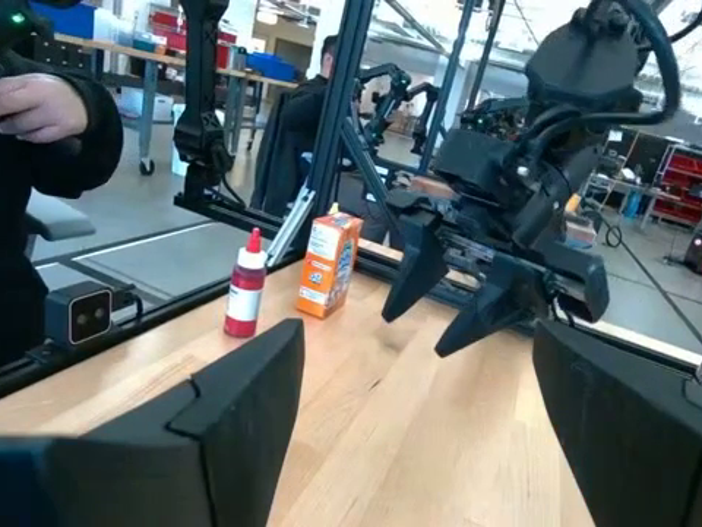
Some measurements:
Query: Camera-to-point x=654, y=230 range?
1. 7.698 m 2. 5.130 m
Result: 2
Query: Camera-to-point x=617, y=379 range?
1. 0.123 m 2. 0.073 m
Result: 2
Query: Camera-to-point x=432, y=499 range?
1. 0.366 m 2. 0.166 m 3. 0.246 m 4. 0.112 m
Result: 1
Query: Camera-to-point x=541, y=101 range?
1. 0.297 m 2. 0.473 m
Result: 1
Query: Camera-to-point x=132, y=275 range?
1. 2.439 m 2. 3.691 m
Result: 1
